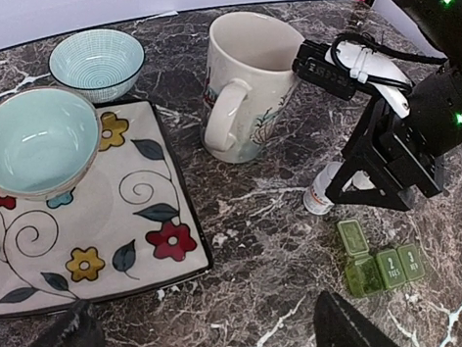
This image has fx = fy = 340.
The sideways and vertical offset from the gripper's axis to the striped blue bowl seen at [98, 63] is one hundred thirty-two millimetres left and eleven millimetres up.
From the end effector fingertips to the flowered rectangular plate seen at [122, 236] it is two hundred eleven millimetres.
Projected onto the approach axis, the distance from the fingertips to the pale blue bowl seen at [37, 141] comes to two hundred eleven millimetres.
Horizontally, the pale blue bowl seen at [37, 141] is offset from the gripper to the left.
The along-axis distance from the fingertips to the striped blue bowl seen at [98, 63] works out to three hundred thirty-three millimetres.
